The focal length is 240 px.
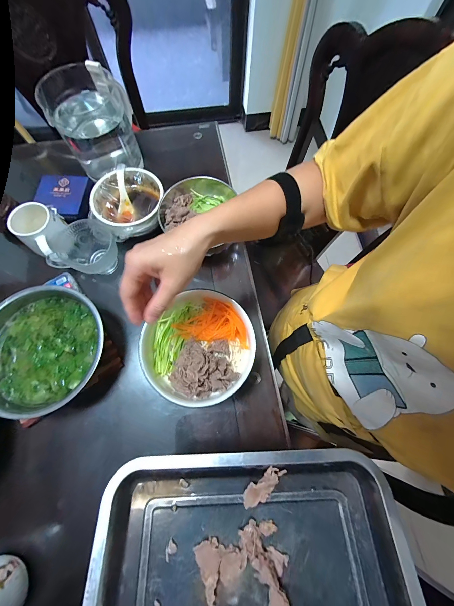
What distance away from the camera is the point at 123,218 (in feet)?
1.664

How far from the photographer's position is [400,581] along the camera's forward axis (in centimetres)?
22.2

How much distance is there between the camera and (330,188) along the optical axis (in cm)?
28.3

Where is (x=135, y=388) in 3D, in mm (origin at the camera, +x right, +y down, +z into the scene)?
(-178, 167, 467)

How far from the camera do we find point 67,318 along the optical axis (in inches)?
17.93

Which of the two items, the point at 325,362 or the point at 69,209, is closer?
the point at 325,362

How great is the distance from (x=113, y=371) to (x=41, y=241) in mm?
296

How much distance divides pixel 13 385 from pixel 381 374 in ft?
1.883

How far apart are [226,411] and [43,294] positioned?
41.4 centimetres

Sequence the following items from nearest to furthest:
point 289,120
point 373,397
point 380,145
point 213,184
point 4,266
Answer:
point 380,145
point 373,397
point 213,184
point 4,266
point 289,120

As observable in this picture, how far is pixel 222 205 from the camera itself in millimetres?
271

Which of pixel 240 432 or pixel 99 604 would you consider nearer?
pixel 99 604

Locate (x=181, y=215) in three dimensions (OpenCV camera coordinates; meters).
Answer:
(-0.094, -0.183, 0.500)

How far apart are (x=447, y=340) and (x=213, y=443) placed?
38.7cm

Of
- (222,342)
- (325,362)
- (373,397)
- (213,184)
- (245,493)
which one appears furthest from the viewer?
(213,184)

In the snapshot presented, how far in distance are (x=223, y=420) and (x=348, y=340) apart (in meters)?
0.275

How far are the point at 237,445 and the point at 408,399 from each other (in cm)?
29.0

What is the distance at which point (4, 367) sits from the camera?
0.423 meters

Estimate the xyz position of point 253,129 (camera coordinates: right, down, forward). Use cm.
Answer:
(20.9, -136.1, 187.4)

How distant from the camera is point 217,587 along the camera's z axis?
0.750ft

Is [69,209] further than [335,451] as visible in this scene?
Yes

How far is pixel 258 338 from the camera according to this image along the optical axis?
0.504 m

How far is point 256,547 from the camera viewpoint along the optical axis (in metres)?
0.238
